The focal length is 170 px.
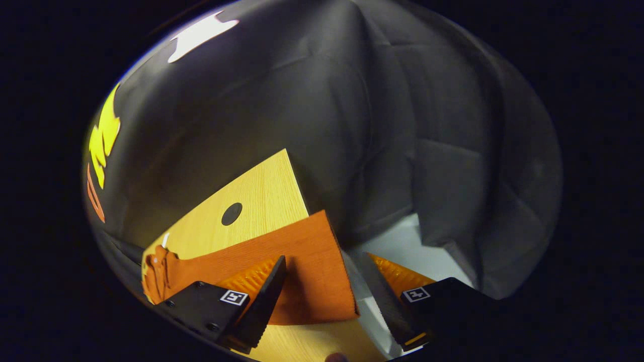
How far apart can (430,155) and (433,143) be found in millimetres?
38

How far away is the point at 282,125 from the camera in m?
0.33

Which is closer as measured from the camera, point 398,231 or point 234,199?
point 234,199

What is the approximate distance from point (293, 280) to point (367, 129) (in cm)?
38.0

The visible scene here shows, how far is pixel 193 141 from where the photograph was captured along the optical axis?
0.943 ft

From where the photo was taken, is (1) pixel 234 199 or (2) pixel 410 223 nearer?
(1) pixel 234 199

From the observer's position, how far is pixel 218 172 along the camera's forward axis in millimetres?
353

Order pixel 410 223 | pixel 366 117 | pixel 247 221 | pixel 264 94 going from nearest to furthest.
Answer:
pixel 247 221 → pixel 264 94 → pixel 366 117 → pixel 410 223

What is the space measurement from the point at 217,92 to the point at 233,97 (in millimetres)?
47

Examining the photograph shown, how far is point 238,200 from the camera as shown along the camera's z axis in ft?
0.91

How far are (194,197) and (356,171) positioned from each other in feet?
1.59

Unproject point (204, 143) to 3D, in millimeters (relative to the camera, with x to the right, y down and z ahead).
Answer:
(-286, -113, 301)

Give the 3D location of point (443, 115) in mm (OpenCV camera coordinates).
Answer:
(288, -188, 273)

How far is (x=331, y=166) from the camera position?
39.0cm

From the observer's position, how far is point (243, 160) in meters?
0.35

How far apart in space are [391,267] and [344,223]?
392 mm

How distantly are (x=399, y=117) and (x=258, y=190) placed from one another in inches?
15.60

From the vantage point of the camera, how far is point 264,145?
34.6 centimetres

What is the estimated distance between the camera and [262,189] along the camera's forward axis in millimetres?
263

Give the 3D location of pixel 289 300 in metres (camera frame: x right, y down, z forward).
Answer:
(-0.027, 0.104, 0.095)

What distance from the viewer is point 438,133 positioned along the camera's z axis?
31.4 centimetres

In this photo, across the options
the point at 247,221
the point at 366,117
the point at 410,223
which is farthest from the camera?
the point at 410,223
